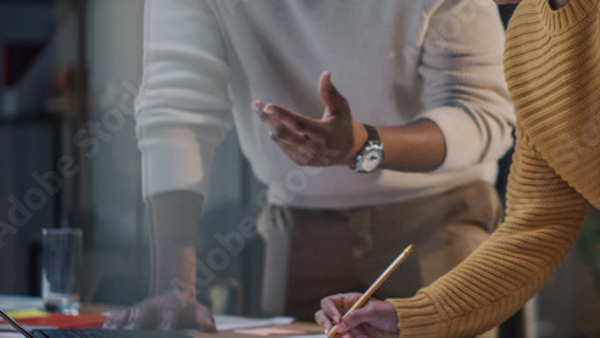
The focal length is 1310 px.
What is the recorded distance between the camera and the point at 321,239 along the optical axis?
97.6 inches

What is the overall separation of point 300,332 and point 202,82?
0.73m

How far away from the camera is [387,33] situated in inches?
96.4

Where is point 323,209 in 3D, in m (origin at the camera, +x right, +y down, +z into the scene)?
(0.04, 0.08, 2.48)

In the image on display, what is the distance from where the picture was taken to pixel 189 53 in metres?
2.50

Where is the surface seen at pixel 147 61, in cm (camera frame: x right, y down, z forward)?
(-30, -21, 259)

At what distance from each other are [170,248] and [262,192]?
0.23 m

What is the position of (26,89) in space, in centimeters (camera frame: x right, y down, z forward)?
(-66, -19, 323)

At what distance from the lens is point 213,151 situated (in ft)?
8.22

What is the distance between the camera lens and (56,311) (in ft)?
7.26

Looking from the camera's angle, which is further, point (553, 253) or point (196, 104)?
point (196, 104)

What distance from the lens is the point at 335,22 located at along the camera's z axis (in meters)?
2.46

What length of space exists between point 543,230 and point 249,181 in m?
0.94

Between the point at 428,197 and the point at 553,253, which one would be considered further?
the point at 428,197

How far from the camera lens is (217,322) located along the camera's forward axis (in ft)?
6.93

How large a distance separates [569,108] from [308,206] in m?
0.96

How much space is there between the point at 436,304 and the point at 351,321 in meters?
0.11

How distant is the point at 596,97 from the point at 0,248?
6.34ft

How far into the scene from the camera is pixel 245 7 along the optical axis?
2.48 m

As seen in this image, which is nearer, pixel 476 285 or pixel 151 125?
pixel 476 285

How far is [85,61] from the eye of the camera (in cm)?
325
